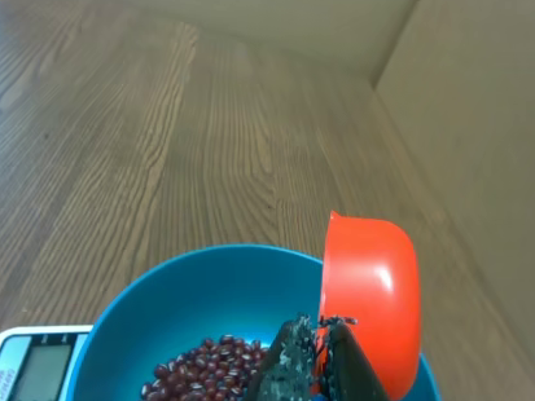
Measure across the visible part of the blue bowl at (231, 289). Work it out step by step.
True size ≈ 13.4 cm
Edge pixels: (69, 381), (306, 256)
Size in the image = √((306 − 69)² + (381 − 256)²) = 268 px
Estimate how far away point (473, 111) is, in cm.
57.5
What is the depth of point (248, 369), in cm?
24.9
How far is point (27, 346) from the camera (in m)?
0.243
